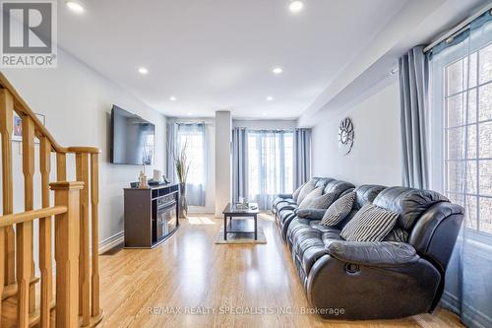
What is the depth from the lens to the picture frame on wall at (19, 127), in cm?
233.6
